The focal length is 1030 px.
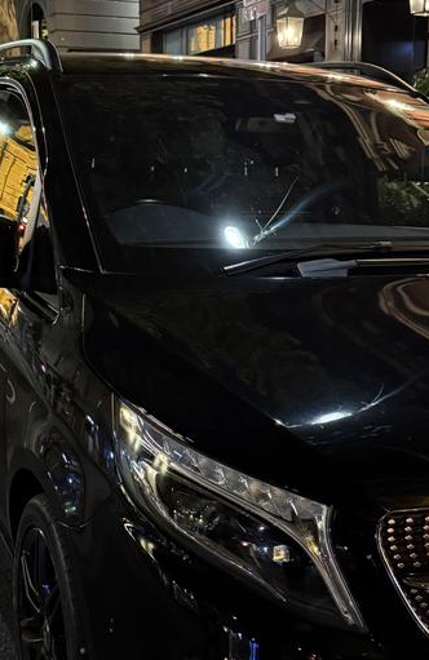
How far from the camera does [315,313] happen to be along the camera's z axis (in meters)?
2.64

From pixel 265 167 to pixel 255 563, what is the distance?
5.55 ft

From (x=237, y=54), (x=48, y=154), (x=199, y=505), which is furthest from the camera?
(x=237, y=54)

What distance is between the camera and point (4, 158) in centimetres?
365

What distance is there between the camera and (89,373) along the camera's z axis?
8.15 ft

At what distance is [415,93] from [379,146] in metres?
0.58

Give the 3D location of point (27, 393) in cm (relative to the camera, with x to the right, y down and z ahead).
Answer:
(-52, 18, 291)

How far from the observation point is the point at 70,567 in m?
2.43

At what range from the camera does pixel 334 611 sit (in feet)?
6.42

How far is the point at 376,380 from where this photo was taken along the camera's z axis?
2.32m

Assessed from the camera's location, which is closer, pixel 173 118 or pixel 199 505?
pixel 199 505

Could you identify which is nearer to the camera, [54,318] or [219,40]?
[54,318]

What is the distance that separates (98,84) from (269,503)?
1.90 m

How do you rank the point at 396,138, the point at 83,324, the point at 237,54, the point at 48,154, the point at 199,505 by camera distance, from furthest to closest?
the point at 237,54, the point at 396,138, the point at 48,154, the point at 83,324, the point at 199,505

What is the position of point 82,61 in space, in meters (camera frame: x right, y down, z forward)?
(-0.46, -0.94, 3.64)

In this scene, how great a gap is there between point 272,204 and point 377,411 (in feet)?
4.03

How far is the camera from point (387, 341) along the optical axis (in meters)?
2.50

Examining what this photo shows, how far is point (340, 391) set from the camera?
2.28 metres

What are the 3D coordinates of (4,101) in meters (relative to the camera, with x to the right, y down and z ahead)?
(-0.76, -0.83, 3.81)

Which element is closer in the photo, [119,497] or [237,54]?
[119,497]

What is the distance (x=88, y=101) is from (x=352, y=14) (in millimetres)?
15677

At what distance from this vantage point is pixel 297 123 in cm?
360

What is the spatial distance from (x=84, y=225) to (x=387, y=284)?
876 millimetres
